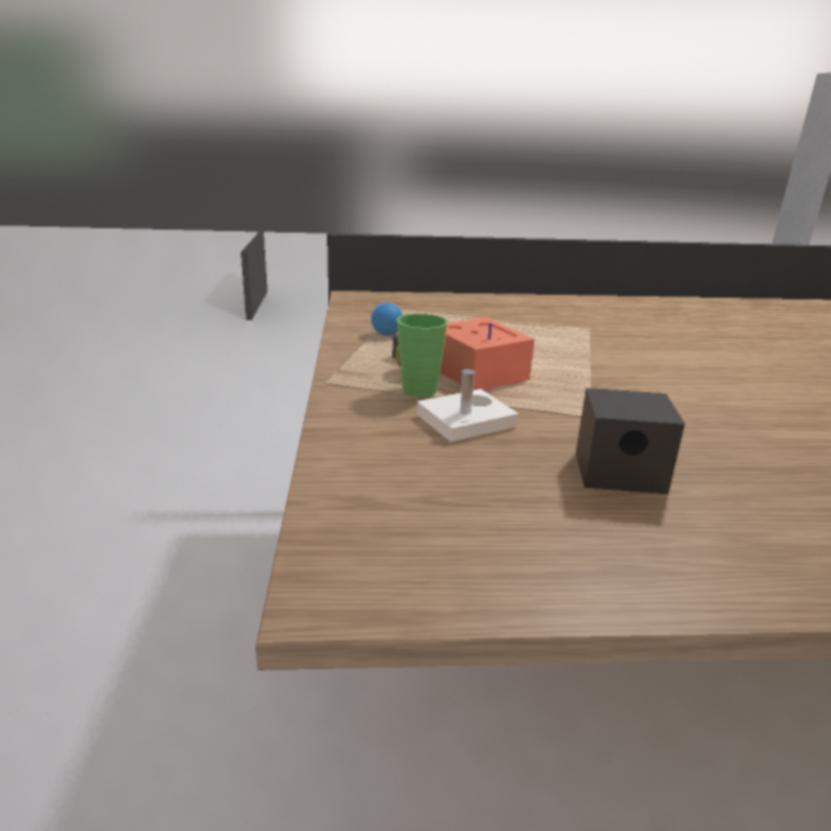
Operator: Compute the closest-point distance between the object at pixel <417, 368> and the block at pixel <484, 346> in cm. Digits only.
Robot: 3.3
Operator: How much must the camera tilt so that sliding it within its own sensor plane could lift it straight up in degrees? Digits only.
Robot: 25
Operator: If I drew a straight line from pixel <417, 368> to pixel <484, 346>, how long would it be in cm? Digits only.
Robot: 10.2
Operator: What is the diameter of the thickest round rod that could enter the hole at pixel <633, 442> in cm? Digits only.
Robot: 2.9
